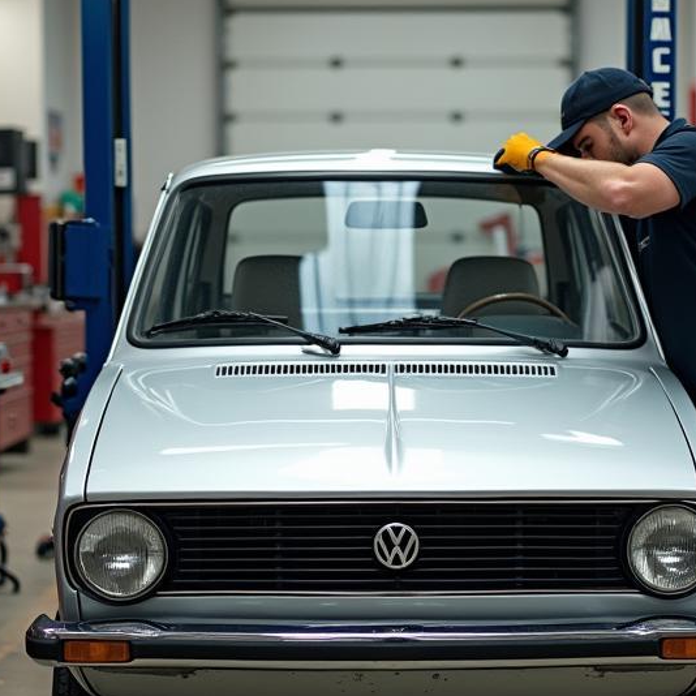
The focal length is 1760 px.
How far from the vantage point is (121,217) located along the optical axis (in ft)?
19.0

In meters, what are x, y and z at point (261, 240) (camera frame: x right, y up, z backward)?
(-0.28, 0.34, -5.64)

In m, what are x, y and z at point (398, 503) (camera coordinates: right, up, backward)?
(0.11, -0.33, -3.71)

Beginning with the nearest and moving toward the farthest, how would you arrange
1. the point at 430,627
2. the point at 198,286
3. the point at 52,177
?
the point at 430,627
the point at 198,286
the point at 52,177

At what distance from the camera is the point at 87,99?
576cm

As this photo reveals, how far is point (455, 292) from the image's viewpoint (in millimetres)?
4777

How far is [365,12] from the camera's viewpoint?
1974 centimetres

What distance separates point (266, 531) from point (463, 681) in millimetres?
522

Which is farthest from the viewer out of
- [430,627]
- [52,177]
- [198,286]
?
[52,177]

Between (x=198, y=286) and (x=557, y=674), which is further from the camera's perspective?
(x=198, y=286)

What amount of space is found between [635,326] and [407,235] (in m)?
0.67

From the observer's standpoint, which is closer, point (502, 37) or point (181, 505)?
point (181, 505)

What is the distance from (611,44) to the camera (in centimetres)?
1957

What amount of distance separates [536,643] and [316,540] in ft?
1.69

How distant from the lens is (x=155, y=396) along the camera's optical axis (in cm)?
425

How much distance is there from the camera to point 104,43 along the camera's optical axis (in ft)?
18.8

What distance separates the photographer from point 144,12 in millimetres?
20129

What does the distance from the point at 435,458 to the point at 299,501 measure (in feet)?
1.06

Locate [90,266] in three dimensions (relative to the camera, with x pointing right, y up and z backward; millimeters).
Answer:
(-758, 240, -5217)

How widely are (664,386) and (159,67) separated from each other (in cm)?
1623

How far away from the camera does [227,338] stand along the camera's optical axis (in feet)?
15.3

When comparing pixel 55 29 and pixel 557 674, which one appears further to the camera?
pixel 55 29

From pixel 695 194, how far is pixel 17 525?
20.5 ft
